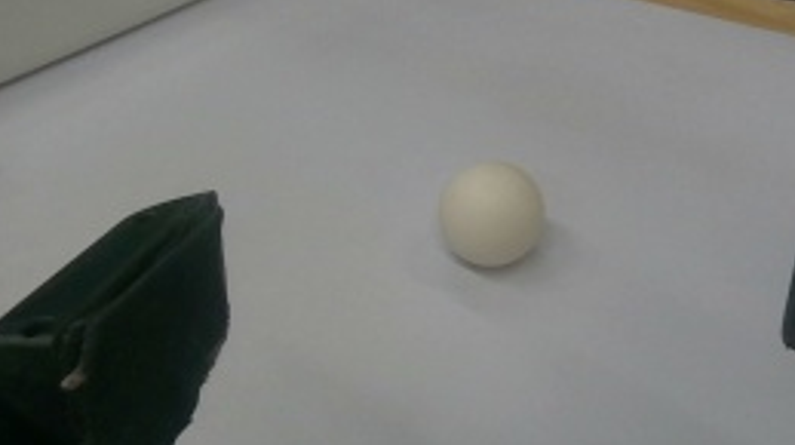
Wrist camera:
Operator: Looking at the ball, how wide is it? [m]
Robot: 0.040 m
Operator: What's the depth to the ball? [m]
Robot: 0.240 m
